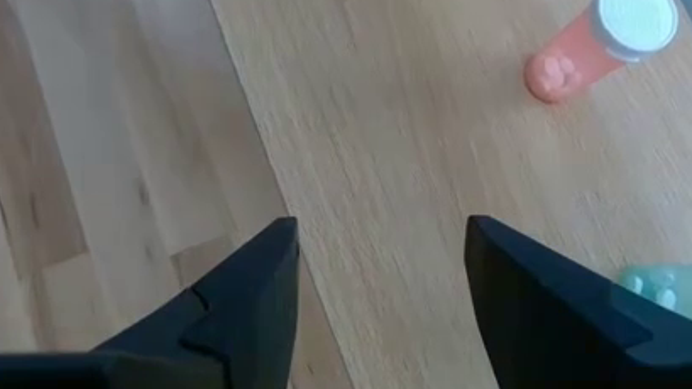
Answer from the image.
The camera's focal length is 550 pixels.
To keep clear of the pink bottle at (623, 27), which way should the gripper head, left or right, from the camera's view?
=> Left
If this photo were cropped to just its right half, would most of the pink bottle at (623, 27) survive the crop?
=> Yes
